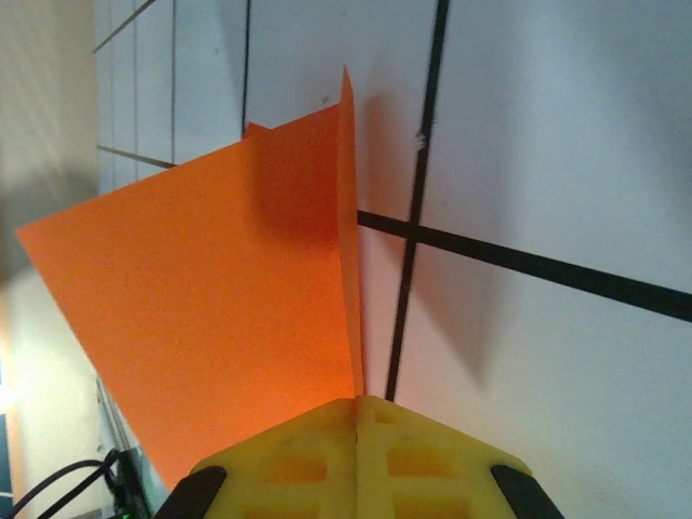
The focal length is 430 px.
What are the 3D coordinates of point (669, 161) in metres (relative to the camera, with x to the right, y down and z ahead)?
(0.046, -0.015, 0.061)

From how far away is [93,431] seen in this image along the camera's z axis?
25.61 inches

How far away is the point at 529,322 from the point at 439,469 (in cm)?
3.1

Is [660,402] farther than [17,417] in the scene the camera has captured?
No

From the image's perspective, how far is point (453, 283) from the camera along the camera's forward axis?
0.306 ft

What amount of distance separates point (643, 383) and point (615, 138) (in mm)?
38

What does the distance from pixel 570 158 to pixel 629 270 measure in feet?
0.07

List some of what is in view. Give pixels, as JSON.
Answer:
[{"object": "paper", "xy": [239, 304]}]

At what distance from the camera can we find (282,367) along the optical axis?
0.14 meters

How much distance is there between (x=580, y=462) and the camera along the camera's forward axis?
0.242 feet

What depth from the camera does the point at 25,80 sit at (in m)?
0.49

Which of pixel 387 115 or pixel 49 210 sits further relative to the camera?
pixel 49 210

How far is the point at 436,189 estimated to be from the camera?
9.5 cm

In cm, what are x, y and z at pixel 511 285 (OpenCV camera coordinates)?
(3.2, 0.4, 8.2)

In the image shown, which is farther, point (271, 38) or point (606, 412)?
point (271, 38)

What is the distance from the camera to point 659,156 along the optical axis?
0.06 metres

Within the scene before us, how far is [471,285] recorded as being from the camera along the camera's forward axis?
0.09 meters

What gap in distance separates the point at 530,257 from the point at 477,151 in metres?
0.02
